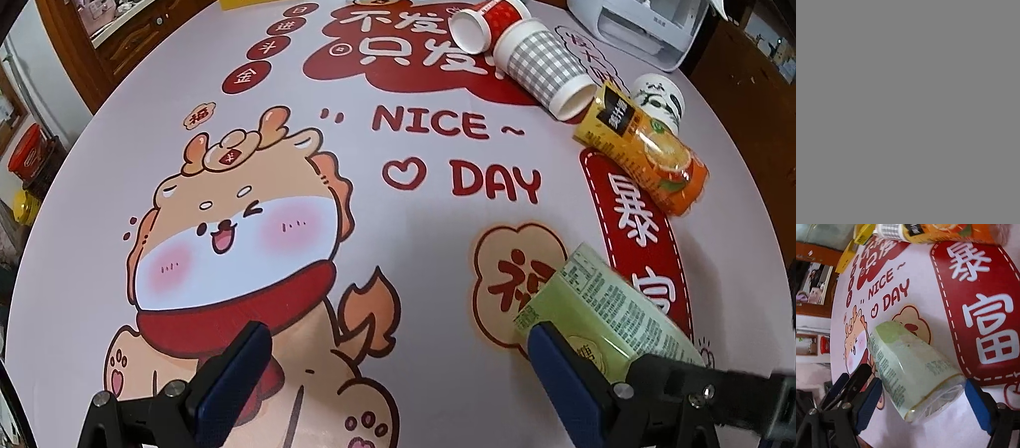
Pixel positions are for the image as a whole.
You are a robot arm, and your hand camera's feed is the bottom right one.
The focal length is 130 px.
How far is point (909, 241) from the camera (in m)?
0.161
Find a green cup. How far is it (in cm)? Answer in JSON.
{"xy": [914, 372], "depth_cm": 9.9}
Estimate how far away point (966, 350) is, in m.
0.131
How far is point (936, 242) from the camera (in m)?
0.159
